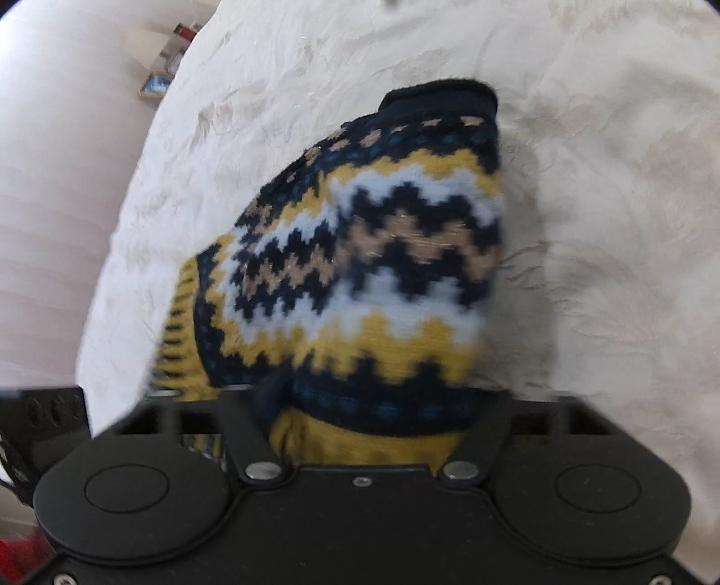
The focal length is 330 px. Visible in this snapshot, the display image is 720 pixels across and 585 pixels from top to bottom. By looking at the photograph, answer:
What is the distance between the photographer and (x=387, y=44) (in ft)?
0.67

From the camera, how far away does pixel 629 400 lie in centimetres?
9.3

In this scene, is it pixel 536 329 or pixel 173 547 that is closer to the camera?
pixel 173 547

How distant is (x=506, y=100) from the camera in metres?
0.14

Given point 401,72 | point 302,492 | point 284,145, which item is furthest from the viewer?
point 284,145

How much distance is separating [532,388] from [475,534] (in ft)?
0.29

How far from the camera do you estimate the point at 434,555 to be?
3.8cm

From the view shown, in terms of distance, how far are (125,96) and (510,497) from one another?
2.00 m

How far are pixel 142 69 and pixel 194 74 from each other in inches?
44.85

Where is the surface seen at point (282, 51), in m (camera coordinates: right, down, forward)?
(-0.103, -0.312, 0.317)

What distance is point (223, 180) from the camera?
31.3 centimetres

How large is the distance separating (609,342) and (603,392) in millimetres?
19

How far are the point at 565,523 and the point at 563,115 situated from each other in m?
0.16

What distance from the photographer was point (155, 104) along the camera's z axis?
130.4 cm

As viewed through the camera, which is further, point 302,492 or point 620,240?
point 620,240

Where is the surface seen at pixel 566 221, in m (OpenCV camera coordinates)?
(0.083, -0.034, 0.118)

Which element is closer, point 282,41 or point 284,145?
point 284,145

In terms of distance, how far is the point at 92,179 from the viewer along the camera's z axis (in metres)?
1.08

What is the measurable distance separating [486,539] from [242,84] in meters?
0.50

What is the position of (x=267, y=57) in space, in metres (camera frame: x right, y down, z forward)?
(-0.128, -0.322, 0.337)

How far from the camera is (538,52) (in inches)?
5.03

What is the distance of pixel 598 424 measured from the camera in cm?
7.0

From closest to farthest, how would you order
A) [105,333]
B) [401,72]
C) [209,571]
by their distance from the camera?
[209,571], [401,72], [105,333]
